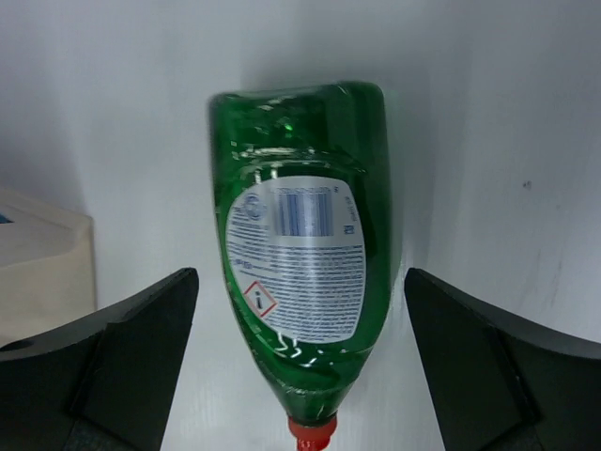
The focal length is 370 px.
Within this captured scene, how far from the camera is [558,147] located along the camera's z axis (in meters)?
0.164

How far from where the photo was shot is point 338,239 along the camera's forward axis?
163 millimetres

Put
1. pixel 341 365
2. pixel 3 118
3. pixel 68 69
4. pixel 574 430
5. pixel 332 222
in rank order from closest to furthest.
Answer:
pixel 574 430
pixel 332 222
pixel 341 365
pixel 68 69
pixel 3 118

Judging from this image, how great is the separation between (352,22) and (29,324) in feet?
0.962

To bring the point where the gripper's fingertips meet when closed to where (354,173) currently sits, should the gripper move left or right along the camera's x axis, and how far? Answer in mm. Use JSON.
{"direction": "right", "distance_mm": 23}

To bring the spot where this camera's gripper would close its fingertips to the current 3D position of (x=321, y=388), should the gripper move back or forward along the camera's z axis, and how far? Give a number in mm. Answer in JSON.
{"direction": "forward", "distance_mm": 41}

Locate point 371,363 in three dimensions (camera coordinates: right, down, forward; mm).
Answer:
(42, 83, 227)

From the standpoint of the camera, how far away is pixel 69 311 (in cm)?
28.8

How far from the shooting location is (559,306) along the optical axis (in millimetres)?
182

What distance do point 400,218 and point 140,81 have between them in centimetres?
18.1

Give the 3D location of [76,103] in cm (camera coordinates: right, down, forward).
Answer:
(-15.8, -8.7, 25.3)

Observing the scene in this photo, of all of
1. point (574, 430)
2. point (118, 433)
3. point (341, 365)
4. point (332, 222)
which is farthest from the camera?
point (341, 365)

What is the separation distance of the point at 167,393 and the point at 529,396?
10.2 centimetres

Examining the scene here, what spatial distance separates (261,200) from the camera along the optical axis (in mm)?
167

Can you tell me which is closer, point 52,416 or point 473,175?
point 52,416

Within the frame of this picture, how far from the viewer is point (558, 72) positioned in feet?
0.514

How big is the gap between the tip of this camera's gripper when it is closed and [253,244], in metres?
0.039

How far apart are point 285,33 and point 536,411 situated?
19.1 centimetres

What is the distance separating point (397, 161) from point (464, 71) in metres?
0.050

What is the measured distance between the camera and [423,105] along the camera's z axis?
7.01 inches

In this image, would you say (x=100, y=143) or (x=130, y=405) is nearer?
(x=130, y=405)

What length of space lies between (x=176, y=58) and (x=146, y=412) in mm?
194

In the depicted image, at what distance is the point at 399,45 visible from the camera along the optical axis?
0.573ft

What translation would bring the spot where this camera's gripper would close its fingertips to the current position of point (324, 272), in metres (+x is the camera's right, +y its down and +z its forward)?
(0.011, 0.000, 0.021)

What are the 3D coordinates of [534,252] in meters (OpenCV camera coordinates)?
(0.113, 0.011, 0.179)

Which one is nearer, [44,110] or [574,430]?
[574,430]

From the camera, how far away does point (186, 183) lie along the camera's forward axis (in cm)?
23.9
